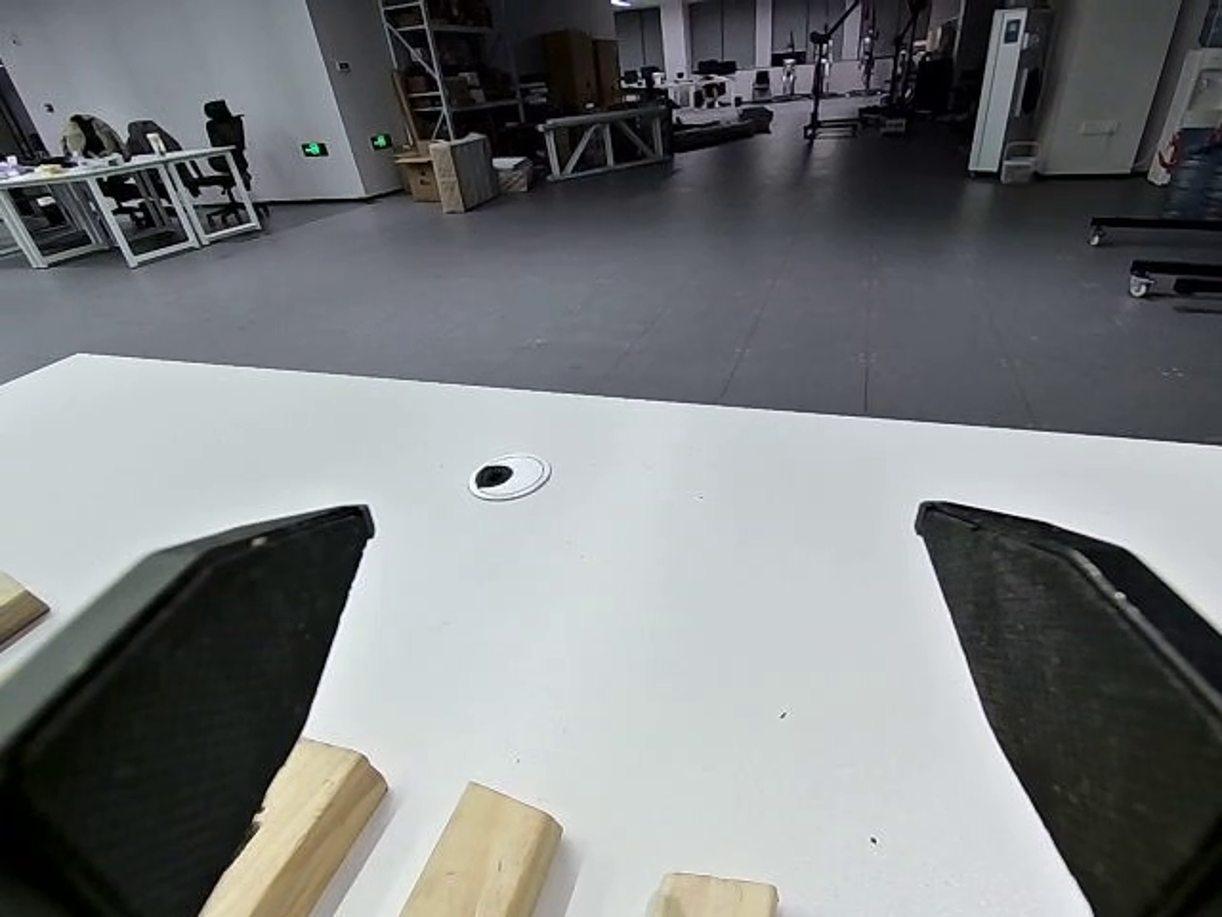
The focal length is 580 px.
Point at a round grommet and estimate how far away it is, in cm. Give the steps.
Pixel: (506, 478)
Edge pixels: (470, 478), (548, 478)
Size in pixels = 548 - 470 = 78 px
Physical size: about 5.8 cm
Distance from the camera = focal length * physical size / size in pixels = 580 * 5.8 / 78 = 43.1 cm
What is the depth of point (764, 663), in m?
0.266
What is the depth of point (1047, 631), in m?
0.069
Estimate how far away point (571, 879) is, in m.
0.201
